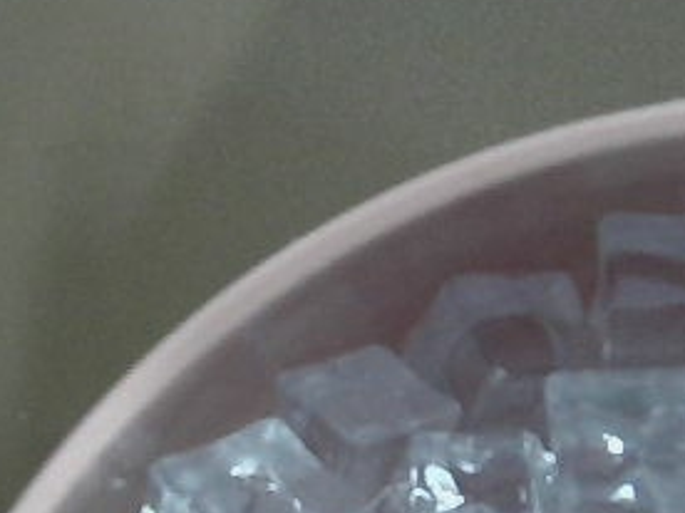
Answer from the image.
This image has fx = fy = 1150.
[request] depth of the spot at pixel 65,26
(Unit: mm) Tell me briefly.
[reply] The depth is 210 mm.
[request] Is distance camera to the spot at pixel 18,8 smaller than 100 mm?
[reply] No.
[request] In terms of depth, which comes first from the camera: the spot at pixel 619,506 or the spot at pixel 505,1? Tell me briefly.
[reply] It's the spot at pixel 619,506.
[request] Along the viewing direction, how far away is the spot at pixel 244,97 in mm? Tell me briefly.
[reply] Close to 211 mm.
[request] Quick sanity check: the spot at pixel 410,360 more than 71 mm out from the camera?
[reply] Yes.
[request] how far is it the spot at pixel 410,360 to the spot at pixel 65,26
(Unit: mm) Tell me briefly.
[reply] That's roughly 91 mm.
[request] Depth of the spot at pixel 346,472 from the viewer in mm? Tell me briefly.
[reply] Somewhere near 167 mm.
